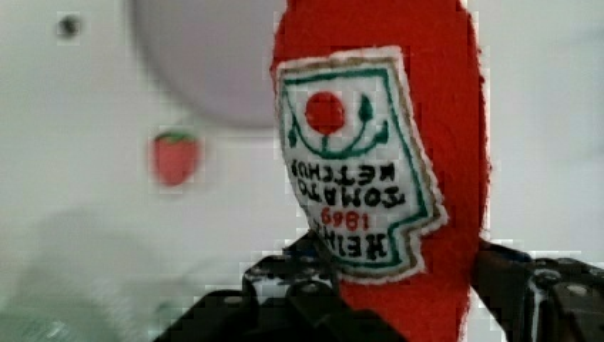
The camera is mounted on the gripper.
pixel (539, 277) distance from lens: 0.121 m
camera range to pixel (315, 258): 0.132 m
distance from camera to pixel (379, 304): 0.144 m
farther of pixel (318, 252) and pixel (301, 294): pixel (318, 252)
